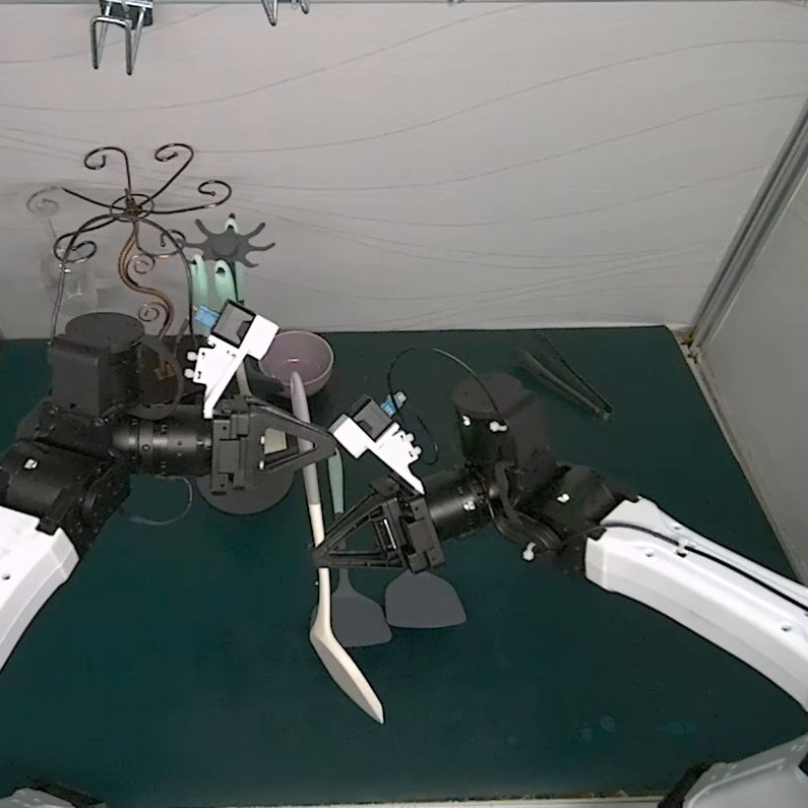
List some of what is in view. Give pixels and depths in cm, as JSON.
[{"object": "black tongs", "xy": [585, 395], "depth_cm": 115.9}, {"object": "grey utensil rack stand", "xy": [229, 243], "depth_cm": 76.6}, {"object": "bronze swirl mug tree", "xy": [153, 266], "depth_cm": 101.7}, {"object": "clear wine glass", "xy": [71, 282], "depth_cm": 100.2}]
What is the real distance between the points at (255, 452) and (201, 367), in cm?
8.1
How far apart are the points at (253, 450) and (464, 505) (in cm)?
18.8
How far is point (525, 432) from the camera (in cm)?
58.6
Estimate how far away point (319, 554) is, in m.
0.633
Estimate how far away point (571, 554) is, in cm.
57.4
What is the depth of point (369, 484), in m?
0.688
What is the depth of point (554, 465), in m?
0.634
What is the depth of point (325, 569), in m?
0.646
